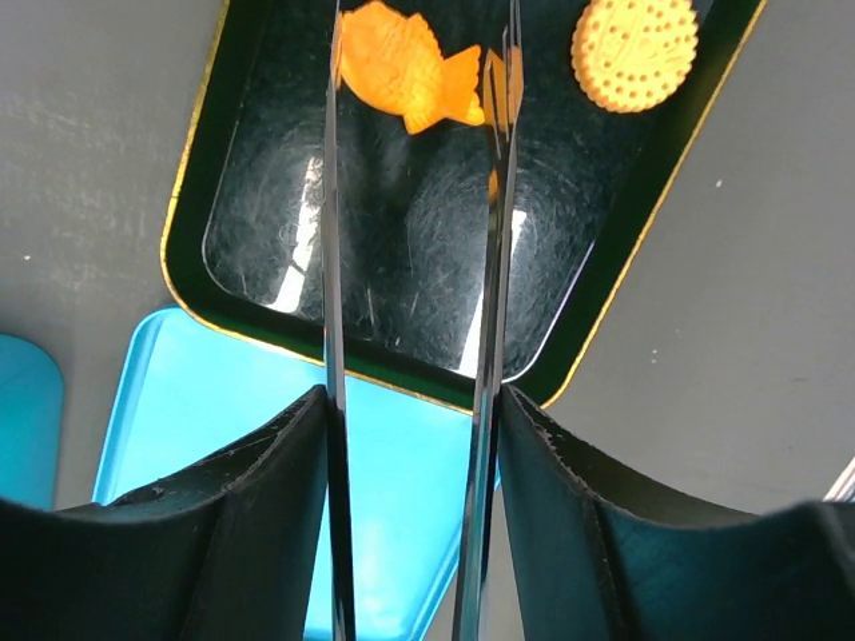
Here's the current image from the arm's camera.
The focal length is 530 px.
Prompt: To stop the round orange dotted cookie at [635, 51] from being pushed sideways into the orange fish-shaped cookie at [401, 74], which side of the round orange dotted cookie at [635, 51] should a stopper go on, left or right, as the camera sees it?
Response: Left

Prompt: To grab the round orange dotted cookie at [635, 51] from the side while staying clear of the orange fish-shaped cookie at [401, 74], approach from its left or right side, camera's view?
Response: Right

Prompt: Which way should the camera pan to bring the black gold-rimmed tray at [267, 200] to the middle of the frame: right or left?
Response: Left

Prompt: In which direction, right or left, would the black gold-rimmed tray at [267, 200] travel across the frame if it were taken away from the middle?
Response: Left

